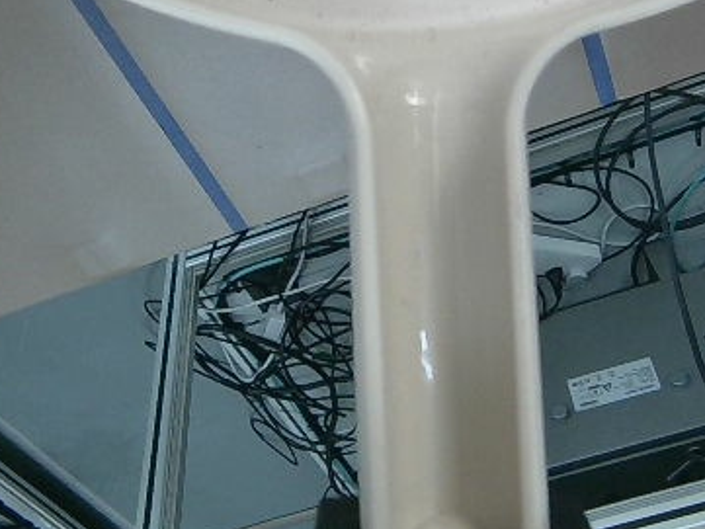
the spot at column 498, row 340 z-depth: 15.3 centimeters
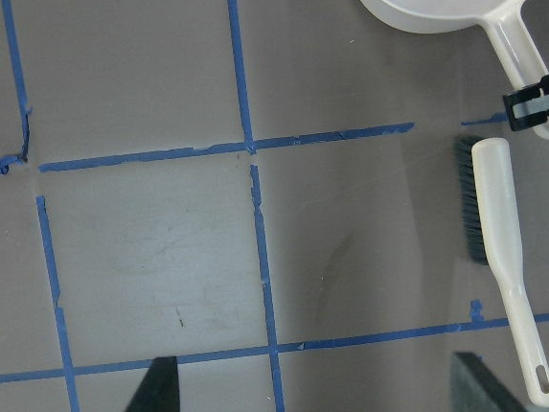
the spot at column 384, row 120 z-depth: 49.4 centimeters
